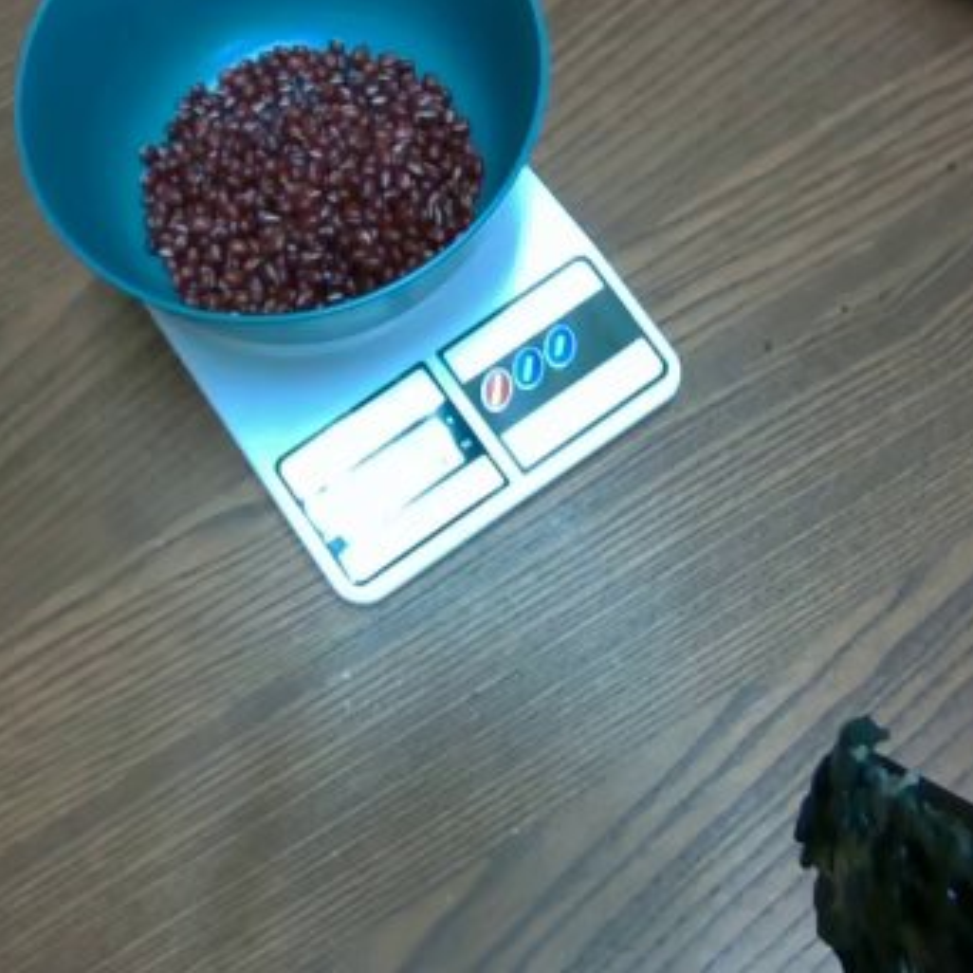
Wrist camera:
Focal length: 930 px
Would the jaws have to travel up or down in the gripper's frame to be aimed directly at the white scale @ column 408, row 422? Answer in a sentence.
Go down.

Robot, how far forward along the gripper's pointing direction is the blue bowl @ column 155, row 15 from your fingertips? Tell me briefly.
30.0 cm from the fingertips.

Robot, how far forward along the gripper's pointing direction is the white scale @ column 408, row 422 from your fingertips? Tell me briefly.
24.4 cm from the fingertips.

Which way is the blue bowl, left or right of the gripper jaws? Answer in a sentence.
It's left for the blue bowl.

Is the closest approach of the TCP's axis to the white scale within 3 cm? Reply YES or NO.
NO

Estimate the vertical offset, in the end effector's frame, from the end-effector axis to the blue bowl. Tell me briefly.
Roughly 7.1 cm up.

